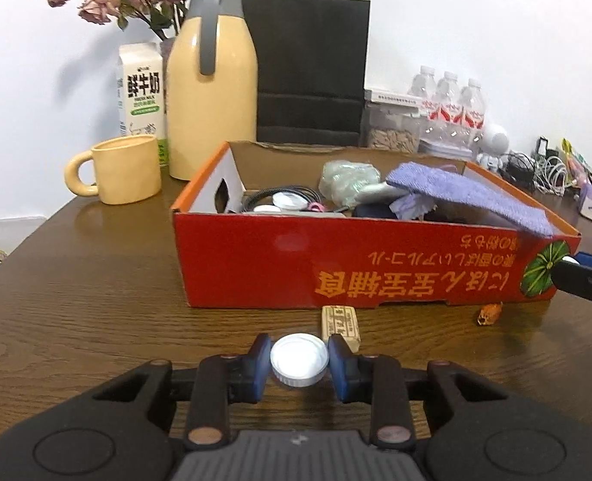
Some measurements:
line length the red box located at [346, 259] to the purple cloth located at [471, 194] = 12.1 centimetres.
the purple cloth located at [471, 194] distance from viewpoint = 22.5 centimetres.
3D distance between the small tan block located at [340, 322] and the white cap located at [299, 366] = 6.9 centimetres.
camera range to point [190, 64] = 37.3 centimetres.
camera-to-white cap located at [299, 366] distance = 12.7 centimetres.
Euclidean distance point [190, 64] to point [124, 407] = 42.9 centimetres.
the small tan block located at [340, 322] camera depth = 19.1 centimetres.
